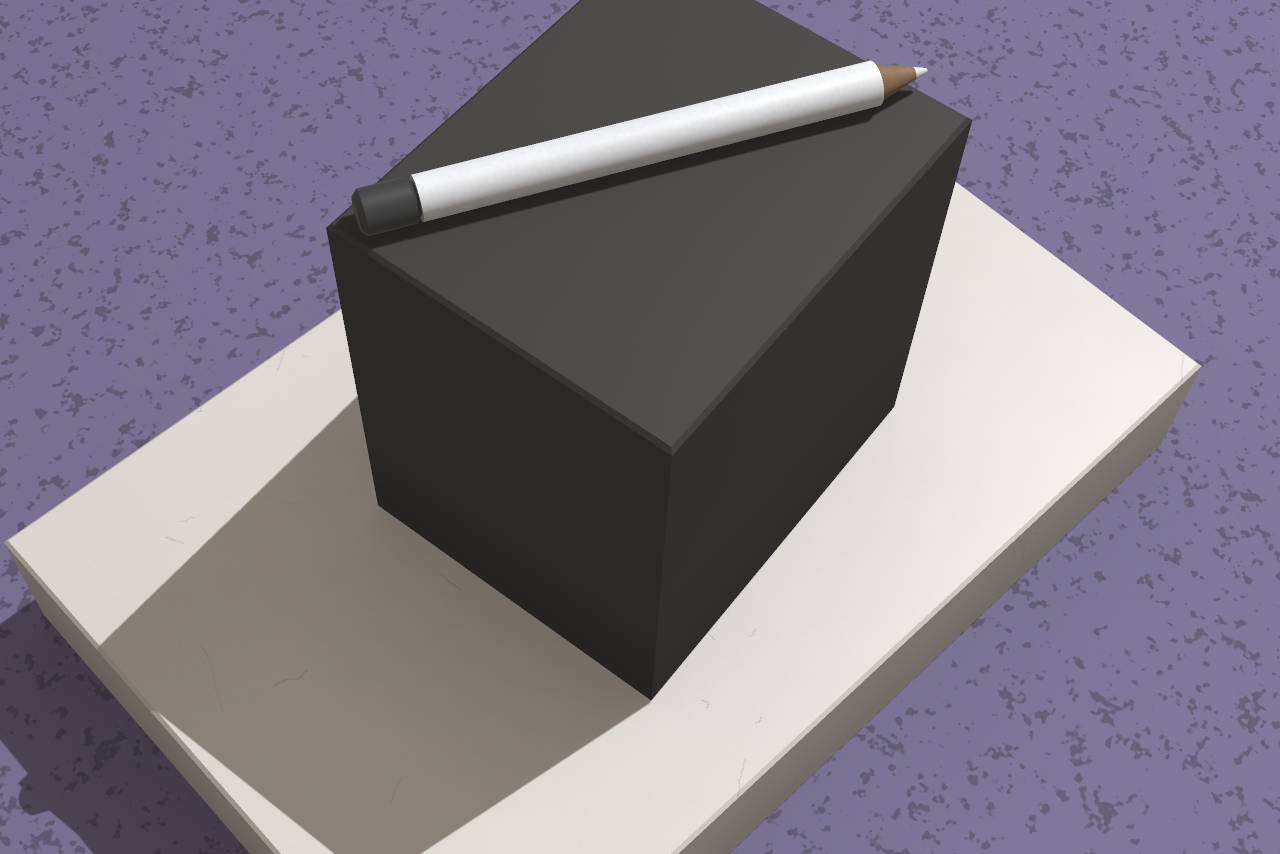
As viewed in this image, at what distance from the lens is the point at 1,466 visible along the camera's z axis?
407 millimetres

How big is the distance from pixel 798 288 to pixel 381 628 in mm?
118

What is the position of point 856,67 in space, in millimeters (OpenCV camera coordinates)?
(36, -60, 300)

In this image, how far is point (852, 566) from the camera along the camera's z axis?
1.184ft

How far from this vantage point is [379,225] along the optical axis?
0.28 m

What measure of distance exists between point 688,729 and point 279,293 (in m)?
0.16

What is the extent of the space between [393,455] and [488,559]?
27 mm

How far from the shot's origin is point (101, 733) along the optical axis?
373 millimetres

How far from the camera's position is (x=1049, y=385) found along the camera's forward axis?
0.39 metres

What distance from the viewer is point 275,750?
13.24 inches

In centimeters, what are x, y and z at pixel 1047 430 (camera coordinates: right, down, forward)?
(8.6, 0.1, 38.0)

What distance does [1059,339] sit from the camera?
0.39 metres

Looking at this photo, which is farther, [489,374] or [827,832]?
[827,832]

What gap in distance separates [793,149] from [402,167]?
6.5cm

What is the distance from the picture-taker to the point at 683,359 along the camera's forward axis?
0.906 ft

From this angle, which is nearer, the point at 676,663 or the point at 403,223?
the point at 403,223

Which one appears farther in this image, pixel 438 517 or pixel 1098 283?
pixel 1098 283

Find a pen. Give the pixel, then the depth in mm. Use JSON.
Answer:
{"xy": [625, 145], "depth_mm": 290}
